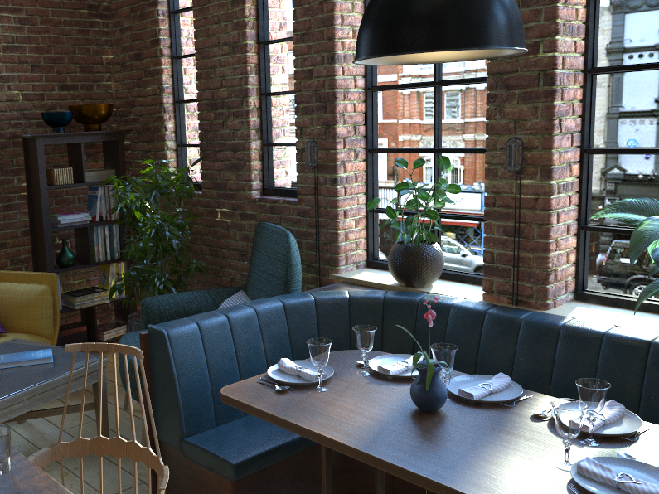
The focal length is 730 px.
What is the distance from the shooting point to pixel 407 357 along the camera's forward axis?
317cm

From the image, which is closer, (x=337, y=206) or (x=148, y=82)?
(x=337, y=206)

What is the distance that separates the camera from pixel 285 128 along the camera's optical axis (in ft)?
14.7

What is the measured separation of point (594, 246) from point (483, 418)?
4.09ft

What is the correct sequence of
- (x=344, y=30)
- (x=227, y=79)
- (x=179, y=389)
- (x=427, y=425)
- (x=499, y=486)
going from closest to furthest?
(x=499, y=486) < (x=427, y=425) < (x=179, y=389) < (x=344, y=30) < (x=227, y=79)

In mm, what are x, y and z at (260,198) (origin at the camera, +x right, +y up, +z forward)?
(-428, 301, 4525)

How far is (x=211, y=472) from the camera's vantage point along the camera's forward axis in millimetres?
2985

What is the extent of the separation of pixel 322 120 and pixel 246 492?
81.2 inches

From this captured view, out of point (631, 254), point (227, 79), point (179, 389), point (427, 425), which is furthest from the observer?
point (227, 79)

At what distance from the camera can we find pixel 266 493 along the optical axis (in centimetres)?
303

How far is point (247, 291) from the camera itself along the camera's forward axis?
4.36 m

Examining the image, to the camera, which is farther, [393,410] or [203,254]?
[203,254]

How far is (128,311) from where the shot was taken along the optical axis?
5.47 m

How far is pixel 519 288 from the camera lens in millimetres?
3417

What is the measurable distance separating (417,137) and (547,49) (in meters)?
0.98

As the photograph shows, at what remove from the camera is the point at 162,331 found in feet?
10.1

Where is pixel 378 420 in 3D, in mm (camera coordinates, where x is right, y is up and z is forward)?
(166, -596, 2553)

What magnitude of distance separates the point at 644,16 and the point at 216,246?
280 cm

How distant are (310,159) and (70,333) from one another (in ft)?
7.76

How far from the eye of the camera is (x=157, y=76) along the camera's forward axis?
16.8ft

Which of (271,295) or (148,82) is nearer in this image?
(271,295)

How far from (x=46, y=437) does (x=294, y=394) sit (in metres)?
1.89

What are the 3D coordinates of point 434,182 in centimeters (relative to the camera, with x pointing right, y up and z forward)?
(54, 34, 396)
